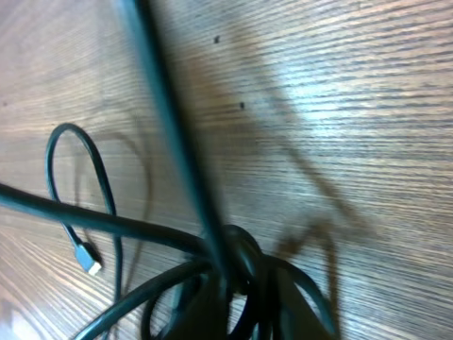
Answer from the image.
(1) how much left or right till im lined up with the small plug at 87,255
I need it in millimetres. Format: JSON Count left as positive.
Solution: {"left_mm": 139}
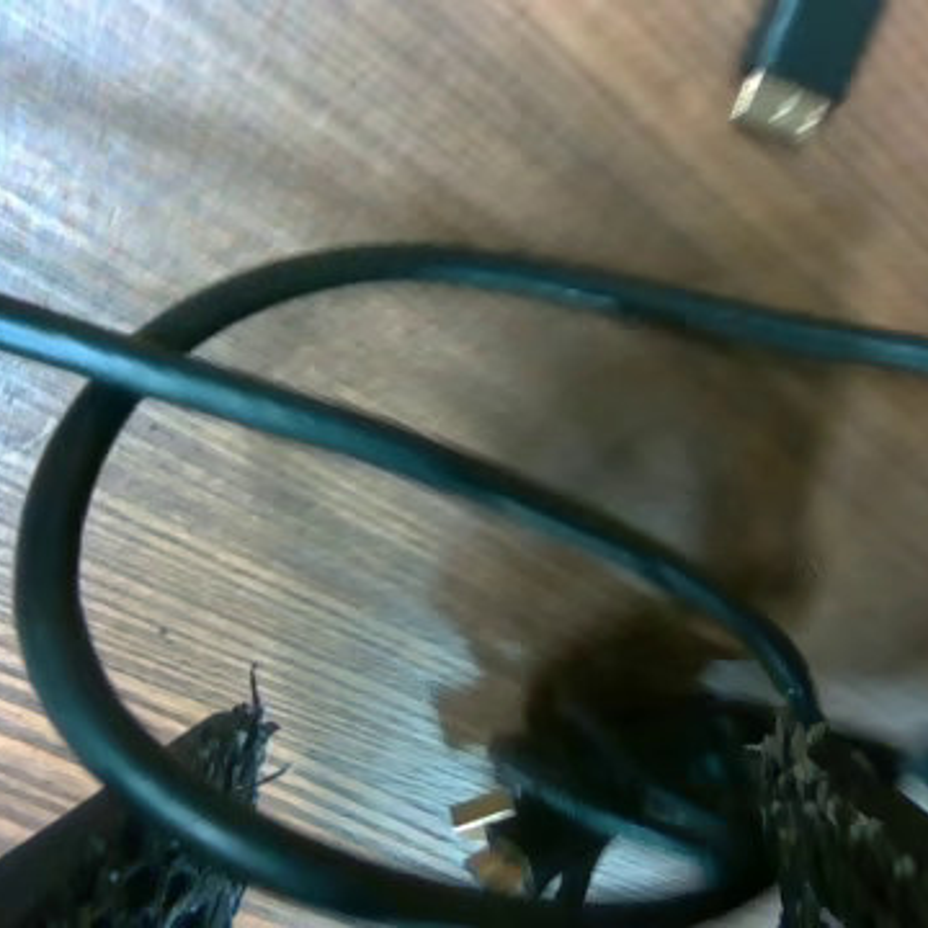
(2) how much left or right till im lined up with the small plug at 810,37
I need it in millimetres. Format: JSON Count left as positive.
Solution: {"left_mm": -41}
